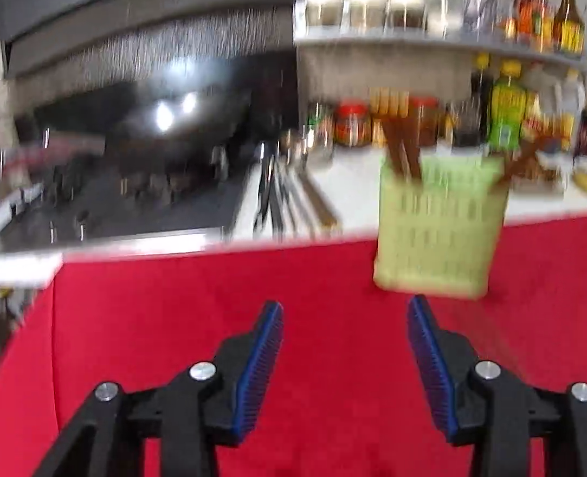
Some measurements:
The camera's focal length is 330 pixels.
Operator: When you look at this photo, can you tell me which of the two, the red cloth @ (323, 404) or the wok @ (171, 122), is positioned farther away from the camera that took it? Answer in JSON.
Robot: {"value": "wok"}
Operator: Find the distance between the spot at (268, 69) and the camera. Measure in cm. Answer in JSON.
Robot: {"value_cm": 73.5}
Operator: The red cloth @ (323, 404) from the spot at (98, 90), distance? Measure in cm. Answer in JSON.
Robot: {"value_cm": 92.1}
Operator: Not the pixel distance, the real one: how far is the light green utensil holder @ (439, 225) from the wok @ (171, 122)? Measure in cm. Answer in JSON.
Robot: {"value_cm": 65.1}
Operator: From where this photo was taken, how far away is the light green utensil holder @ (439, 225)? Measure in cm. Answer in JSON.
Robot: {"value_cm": 31.9}
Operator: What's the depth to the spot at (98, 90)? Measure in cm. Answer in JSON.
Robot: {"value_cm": 74.5}
